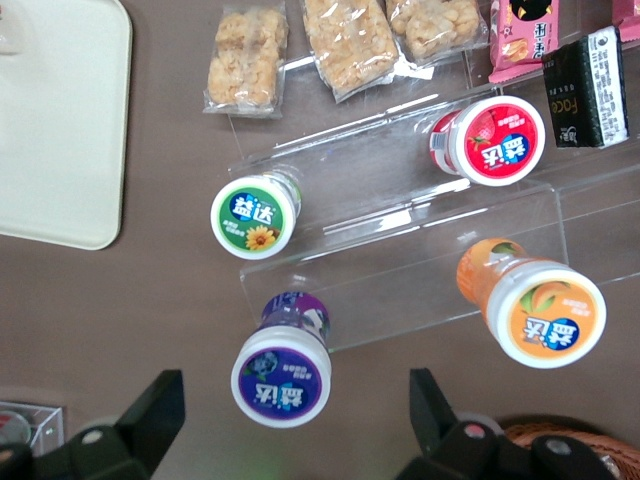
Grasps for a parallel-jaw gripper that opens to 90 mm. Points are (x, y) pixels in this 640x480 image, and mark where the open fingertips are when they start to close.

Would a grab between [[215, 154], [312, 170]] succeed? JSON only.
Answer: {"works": false, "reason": "slips"}

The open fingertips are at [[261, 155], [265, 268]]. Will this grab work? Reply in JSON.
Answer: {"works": false, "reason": "blocked"}

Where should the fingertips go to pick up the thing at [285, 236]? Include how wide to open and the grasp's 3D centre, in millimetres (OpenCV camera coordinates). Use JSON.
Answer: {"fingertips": [[209, 210], [311, 199]], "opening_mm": 75, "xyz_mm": [-46, -26, 279]}

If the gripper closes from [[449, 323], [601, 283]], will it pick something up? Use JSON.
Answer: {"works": true}

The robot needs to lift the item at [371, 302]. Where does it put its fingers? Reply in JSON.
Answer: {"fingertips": [[463, 330], [568, 246]]}

